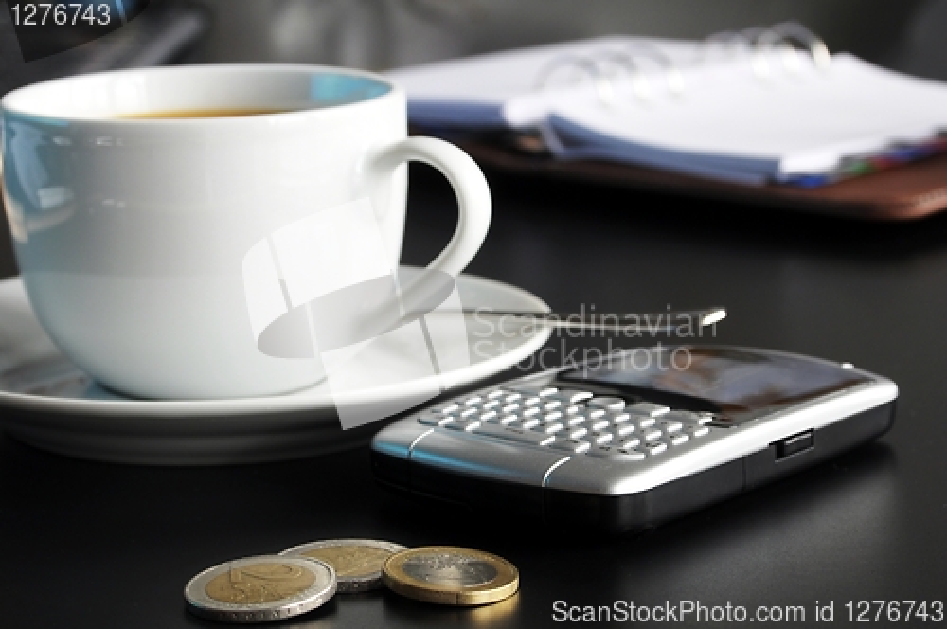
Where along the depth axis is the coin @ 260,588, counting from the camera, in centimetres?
35.1 centimetres
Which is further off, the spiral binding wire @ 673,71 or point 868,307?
the spiral binding wire @ 673,71
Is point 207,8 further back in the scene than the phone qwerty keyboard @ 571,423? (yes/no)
yes
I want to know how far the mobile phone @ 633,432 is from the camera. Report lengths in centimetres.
38.6 centimetres
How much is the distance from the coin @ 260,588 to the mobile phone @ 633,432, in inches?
3.1 inches
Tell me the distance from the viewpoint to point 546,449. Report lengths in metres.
0.379 metres
